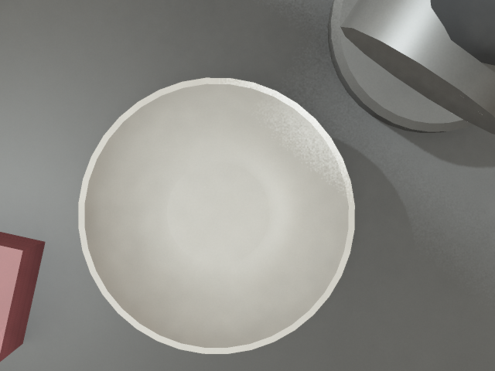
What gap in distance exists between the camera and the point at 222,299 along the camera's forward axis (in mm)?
670

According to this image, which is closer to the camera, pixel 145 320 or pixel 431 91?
pixel 431 91

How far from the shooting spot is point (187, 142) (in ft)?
2.203

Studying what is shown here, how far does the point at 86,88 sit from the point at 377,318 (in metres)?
0.191

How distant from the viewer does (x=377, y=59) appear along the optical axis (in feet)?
1.757

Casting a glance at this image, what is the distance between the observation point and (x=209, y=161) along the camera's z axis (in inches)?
26.55

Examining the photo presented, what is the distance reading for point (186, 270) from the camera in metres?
0.675

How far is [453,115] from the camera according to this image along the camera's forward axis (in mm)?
643

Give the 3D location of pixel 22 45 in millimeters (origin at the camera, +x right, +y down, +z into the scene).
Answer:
(-115, -72, 677)

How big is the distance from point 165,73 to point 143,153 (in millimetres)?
45

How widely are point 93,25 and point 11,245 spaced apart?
0.420 ft

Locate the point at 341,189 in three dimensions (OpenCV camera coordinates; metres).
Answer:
(0.046, 0.002, 0.644)

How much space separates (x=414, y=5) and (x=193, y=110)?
20.1 cm

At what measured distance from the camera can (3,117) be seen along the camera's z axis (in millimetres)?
678

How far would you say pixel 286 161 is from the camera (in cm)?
66.9

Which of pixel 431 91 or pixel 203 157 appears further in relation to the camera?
pixel 203 157

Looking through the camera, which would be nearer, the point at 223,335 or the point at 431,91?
the point at 431,91

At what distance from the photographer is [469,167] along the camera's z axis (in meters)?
0.678

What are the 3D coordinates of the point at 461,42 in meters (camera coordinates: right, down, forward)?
(0.076, -0.051, 0.467)

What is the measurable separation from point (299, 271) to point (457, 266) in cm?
8.3

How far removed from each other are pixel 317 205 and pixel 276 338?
72 mm
